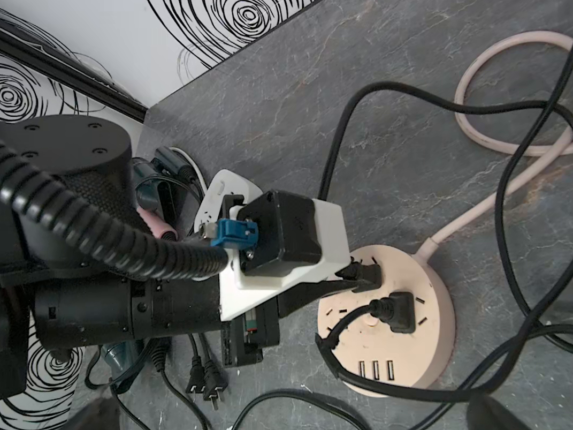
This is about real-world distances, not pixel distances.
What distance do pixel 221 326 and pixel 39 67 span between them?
79.5 cm

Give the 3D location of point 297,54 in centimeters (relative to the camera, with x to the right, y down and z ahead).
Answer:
(1.5, -20.9, 49.9)

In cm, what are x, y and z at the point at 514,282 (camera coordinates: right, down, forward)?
(14.9, 4.1, 23.0)

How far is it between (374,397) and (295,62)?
0.397 metres

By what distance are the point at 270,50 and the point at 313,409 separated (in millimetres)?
461

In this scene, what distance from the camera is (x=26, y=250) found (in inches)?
6.88

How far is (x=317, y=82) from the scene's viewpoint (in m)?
0.451

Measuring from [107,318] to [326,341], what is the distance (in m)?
0.122

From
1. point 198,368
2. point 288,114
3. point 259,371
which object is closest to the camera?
point 259,371

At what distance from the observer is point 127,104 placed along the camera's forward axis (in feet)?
2.880

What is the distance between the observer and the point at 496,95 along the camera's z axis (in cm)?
29.0

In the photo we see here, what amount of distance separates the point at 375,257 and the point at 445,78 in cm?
17.0

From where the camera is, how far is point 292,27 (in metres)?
0.524

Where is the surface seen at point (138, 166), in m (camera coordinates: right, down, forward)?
(-0.262, -0.081, 0.644)

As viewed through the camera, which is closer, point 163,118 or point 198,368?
point 198,368

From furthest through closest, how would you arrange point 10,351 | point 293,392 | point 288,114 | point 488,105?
1. point 288,114
2. point 293,392
3. point 488,105
4. point 10,351

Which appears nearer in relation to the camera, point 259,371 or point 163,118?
point 259,371

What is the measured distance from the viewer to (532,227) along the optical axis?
25.0 cm

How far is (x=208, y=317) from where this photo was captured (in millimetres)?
221

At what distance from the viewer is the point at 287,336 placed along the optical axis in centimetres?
37.5

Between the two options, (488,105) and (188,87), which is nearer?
(488,105)

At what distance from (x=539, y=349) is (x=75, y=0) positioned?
31.76 inches

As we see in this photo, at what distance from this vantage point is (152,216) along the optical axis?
61.0cm
